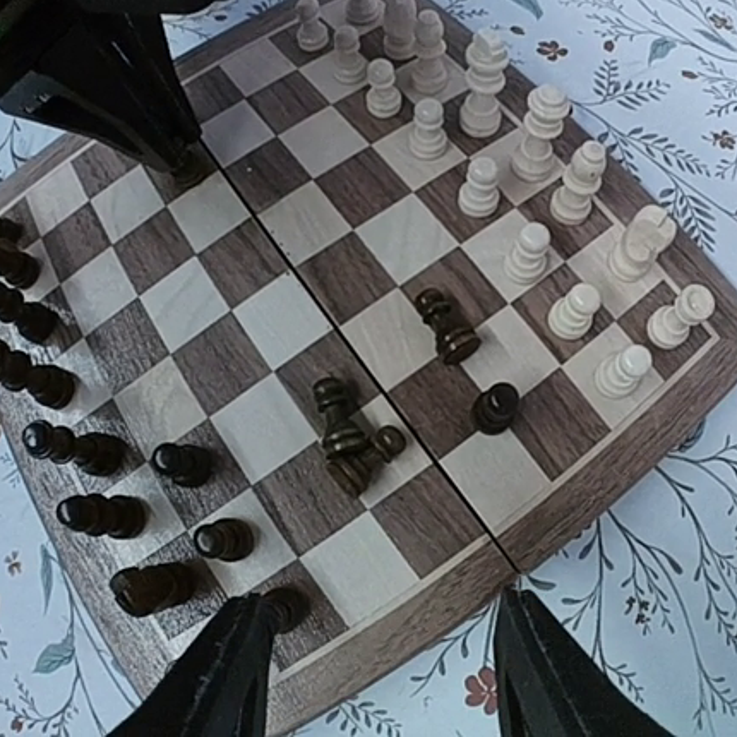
**How far is the dark pawn located at (x=96, y=515) from the end effector fingertips?**
11.8 centimeters

**is the board located at (x=209, y=299) more right than the gripper fingers
True or false?**
false

**Forward gap along the approach axis between gripper tips and the board located at (x=209, y=299)?**
14.6 centimeters

